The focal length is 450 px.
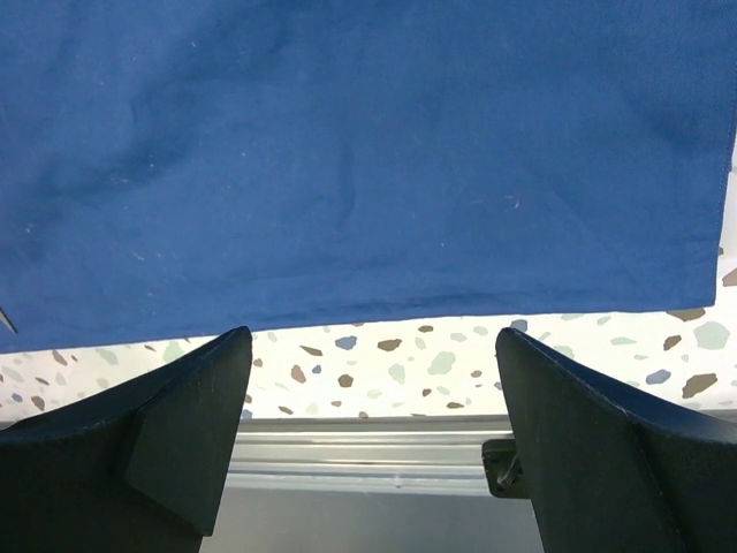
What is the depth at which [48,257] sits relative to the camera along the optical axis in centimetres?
31.7

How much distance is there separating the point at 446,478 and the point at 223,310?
24.8 cm

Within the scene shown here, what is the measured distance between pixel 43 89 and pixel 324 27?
161mm

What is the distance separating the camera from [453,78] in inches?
8.06

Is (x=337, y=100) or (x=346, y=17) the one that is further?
(x=337, y=100)

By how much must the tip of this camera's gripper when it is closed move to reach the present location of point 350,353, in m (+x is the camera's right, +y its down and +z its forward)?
(-0.019, 0.034, 0.191)

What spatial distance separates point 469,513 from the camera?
0.432 metres

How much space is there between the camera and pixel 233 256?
288 millimetres

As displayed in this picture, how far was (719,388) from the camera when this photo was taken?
294 millimetres

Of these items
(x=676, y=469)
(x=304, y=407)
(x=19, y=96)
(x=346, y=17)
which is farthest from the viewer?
(x=304, y=407)

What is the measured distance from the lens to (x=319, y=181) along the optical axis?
9.80 inches

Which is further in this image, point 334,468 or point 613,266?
point 334,468

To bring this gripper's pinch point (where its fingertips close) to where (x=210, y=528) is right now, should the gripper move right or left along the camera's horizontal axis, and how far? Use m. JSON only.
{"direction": "left", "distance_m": 0.041}

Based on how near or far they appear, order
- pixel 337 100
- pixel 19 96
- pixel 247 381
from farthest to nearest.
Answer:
pixel 19 96
pixel 337 100
pixel 247 381

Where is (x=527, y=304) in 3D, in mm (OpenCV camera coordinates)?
(85, 12, 258)

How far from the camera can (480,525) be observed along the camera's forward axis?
44.1 cm

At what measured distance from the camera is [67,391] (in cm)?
45.0

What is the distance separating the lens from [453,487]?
0.412 metres

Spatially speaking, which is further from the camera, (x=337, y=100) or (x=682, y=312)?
(x=682, y=312)

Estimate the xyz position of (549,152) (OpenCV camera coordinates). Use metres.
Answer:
(0.080, -0.061, 0.210)

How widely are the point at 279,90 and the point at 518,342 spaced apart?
0.563ft

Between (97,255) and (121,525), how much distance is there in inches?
11.13

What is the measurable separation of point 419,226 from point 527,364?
143 mm

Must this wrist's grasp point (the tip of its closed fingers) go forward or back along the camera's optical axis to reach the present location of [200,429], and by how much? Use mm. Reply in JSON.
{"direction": "back", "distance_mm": 42}

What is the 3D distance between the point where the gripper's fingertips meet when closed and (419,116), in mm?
122

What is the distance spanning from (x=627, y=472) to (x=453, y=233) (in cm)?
18.4

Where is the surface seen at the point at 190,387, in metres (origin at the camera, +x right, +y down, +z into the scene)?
(-0.042, 0.023, 0.101)
